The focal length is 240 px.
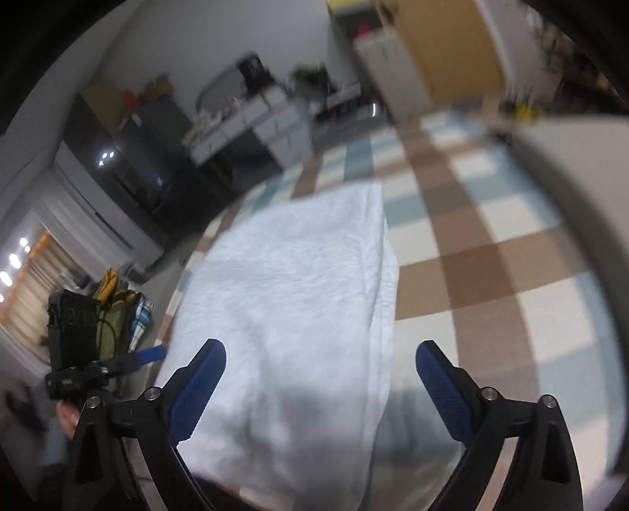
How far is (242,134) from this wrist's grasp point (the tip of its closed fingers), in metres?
1.73

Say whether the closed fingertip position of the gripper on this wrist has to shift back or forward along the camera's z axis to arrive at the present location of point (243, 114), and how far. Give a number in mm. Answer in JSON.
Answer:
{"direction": "forward", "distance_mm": 1193}

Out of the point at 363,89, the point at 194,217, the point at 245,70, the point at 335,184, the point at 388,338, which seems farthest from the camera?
the point at 194,217

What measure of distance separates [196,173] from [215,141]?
1.217ft

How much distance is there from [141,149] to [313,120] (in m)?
1.56

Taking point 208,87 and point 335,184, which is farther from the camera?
point 208,87

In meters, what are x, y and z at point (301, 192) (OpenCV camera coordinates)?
(-0.045, -0.184, 0.541)

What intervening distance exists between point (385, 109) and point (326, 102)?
22.14 inches

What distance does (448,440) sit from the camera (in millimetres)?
126

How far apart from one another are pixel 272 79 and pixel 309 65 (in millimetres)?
391

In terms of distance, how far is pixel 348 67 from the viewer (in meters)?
1.29

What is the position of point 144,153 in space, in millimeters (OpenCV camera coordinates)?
(-1586, -1065, 1559)

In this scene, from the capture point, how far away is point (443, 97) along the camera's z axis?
131.9 centimetres

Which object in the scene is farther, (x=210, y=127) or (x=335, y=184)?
(x=210, y=127)

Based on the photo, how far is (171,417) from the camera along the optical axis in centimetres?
6.1

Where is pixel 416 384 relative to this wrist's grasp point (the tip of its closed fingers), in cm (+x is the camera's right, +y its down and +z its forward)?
(7.5, 5.3, 3.8)

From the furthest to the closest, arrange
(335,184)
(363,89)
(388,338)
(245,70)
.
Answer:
1. (363,89)
2. (245,70)
3. (335,184)
4. (388,338)

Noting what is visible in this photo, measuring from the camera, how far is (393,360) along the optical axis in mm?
190

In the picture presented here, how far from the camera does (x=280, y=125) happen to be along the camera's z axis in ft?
4.44

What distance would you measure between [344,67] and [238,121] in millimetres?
879

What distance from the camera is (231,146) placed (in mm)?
1519

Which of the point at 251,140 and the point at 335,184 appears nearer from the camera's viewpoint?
the point at 335,184

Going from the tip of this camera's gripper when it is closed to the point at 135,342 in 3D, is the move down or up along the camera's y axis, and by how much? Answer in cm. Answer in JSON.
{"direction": "down", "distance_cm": 12.9}

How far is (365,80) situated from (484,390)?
195.9 centimetres

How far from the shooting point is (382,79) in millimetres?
1003

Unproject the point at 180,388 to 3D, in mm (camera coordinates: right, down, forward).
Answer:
(-54, 45, 74)

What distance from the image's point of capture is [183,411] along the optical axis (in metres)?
0.07
